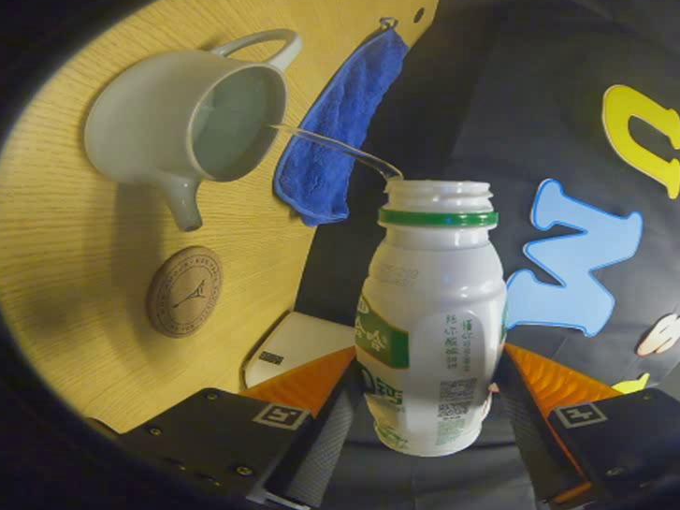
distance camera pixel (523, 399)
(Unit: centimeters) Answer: 7.4 centimeters
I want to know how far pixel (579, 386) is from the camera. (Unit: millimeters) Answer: 65 millimeters
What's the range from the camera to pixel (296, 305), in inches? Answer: 22.7 inches
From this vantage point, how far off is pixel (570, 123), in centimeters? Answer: 38.7 centimeters
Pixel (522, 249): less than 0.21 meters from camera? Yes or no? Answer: No
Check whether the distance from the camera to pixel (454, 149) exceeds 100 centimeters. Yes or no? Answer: No
